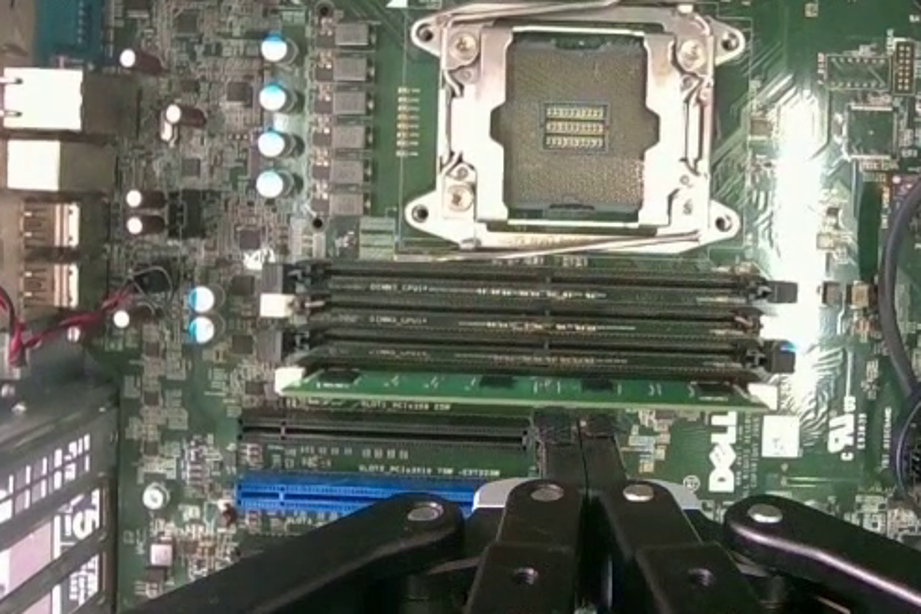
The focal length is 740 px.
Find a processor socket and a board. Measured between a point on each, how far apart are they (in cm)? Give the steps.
Processor socket: at (575, 103), depth ~ 22.6 cm
Board: at (858, 88), depth ~ 22.8 cm
Difference in the image plane ~ 8.8 cm
Depth difference = 22.8 - 22.6 = 0.2 cm
Total distance = sqrt(difference in the image plane**2 + depth difference**2) = sqrt(8.8**2 + 0.2**2) = 8.8 cm
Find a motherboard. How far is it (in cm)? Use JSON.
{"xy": [504, 135], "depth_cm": 22.6}
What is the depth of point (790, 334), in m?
0.23
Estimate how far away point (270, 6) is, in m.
0.23
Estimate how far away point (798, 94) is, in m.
0.23
